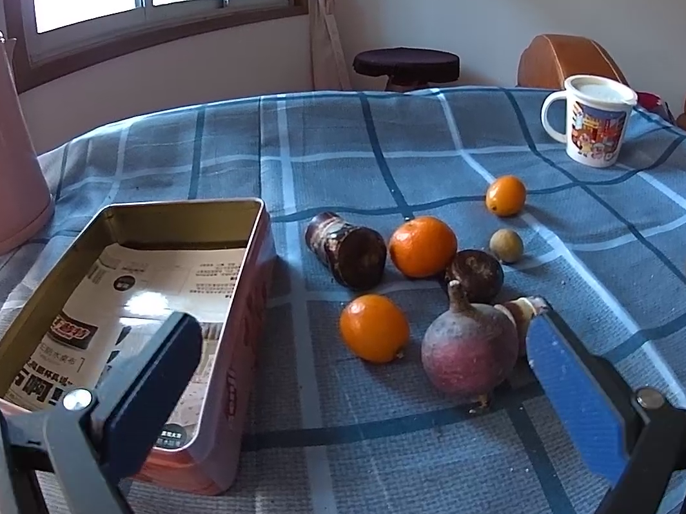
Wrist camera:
**Camera-to-metal tin at (204, 466) range, in cm?**
12.3

**Please work out how wide the orange at (372, 324) is. I need it in cm.**
3.9

**Guess how far the small brown fruit at (508, 248) is from the lens. I need it in cm.**
28.0

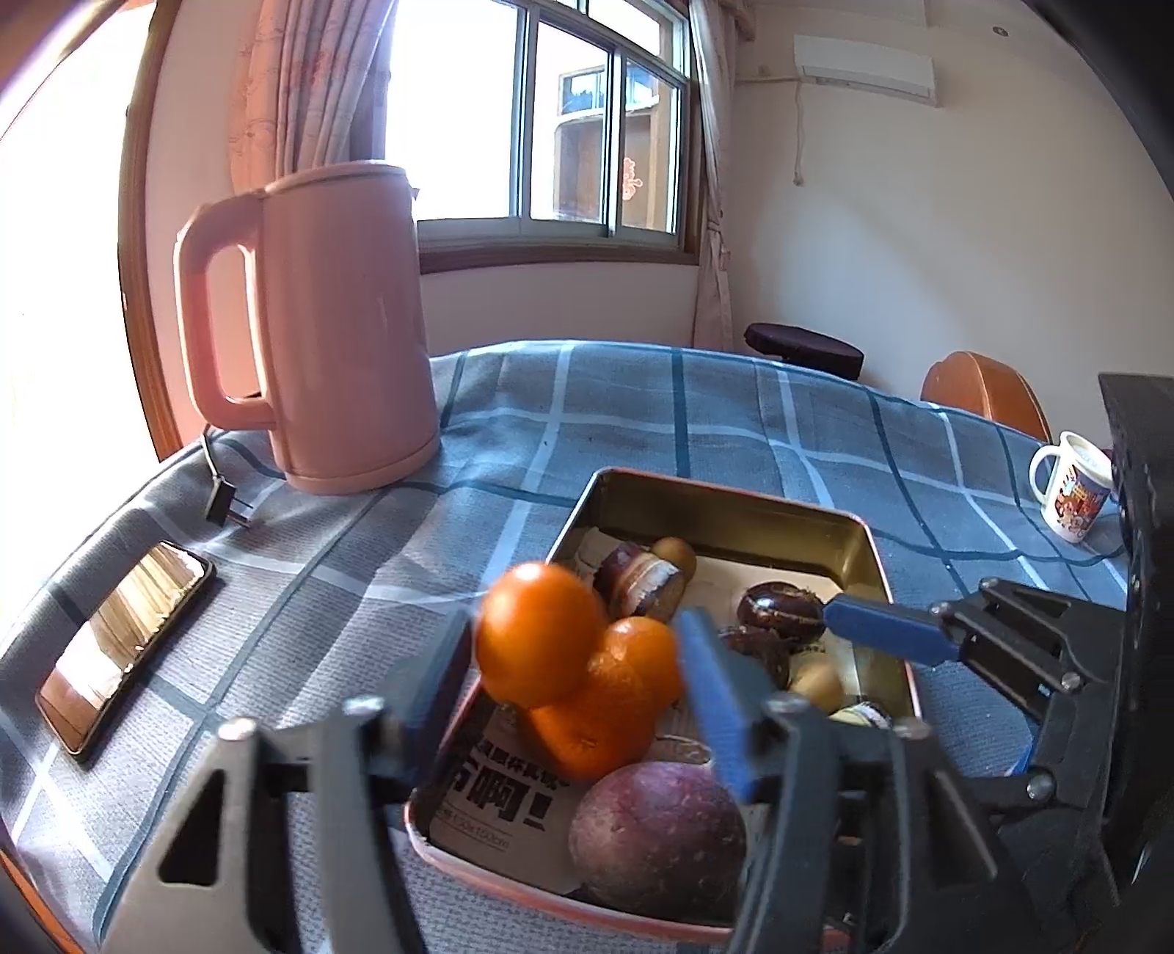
**Camera-to-matt pink plastic kettle range, in cm?**
27.3

**Guess how far the orange at (540, 624) is from the lens. I need it in cm.**
10.7

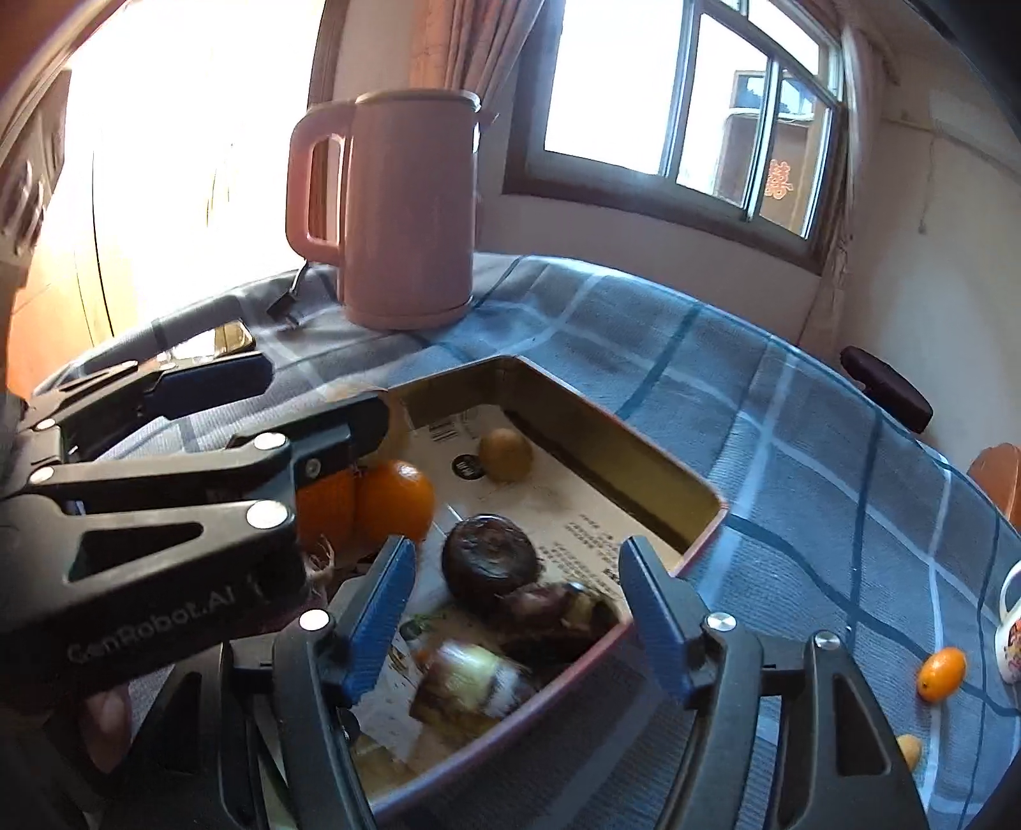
**Camera-to-blue checked cloth range, in cm?**
22.5

**Guess how far the orange at (395, 500) is from the lens. I need it in cm.**
15.0

